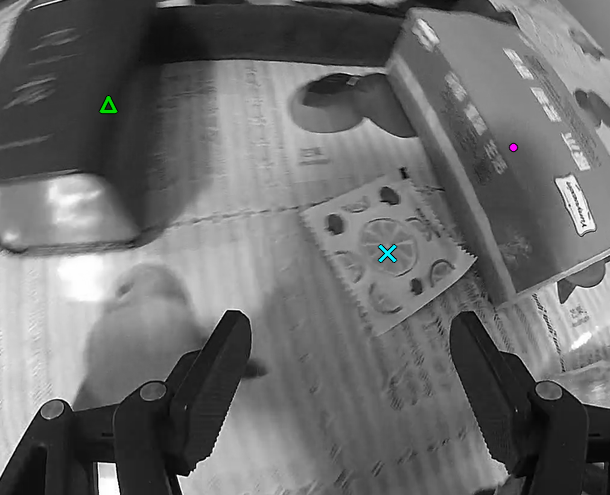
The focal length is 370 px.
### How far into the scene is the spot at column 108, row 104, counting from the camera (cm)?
10.9

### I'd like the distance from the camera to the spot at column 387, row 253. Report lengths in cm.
16.6

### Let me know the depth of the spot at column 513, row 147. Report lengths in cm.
13.2

